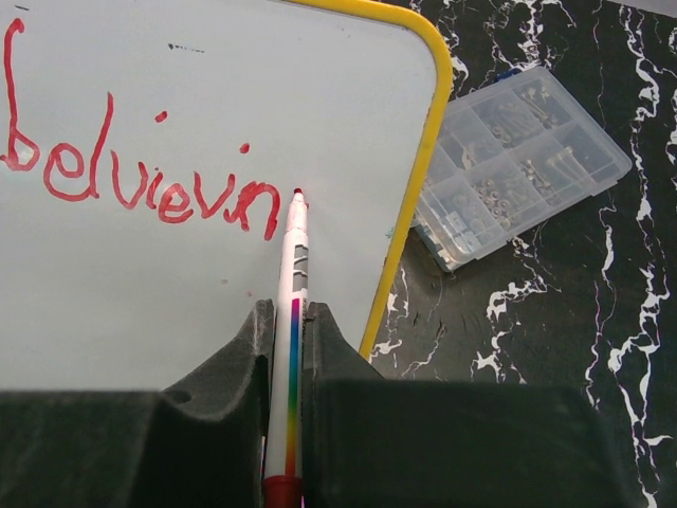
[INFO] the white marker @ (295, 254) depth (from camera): 16 centimeters.
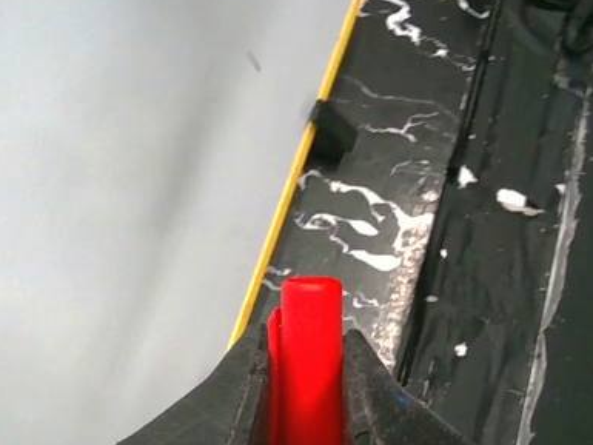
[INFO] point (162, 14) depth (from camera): 25 centimeters.
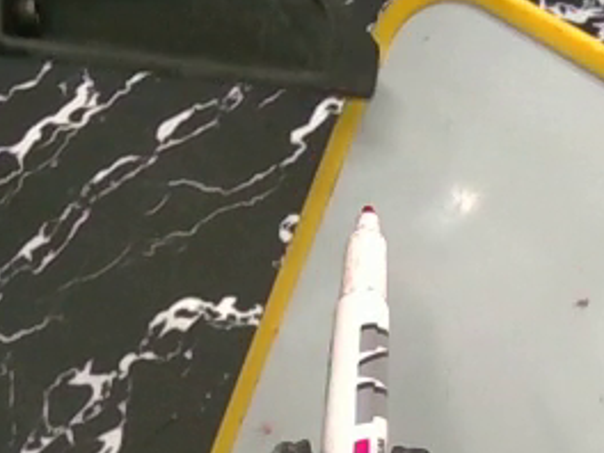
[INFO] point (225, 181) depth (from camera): 53 centimeters.
